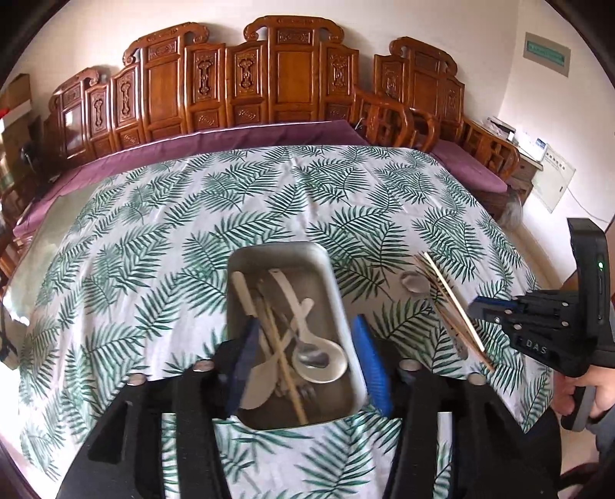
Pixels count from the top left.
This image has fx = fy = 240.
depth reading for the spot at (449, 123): 117 cm.
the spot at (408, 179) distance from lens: 55 cm.
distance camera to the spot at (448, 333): 28 cm.
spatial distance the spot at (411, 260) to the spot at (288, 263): 20 cm.
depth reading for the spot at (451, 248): 39 cm.
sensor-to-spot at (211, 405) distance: 6 cm.
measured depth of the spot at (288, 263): 32 cm.
